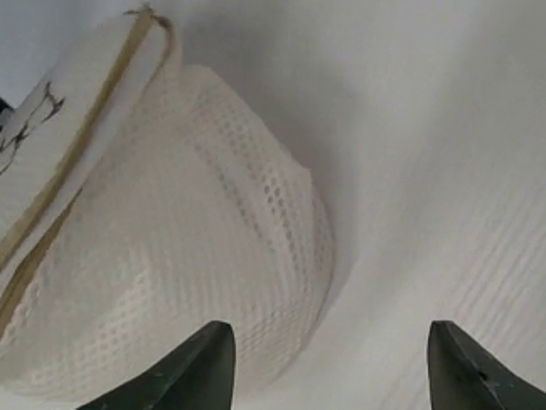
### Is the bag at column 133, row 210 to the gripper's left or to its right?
left

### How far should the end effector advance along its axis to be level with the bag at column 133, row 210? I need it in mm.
93

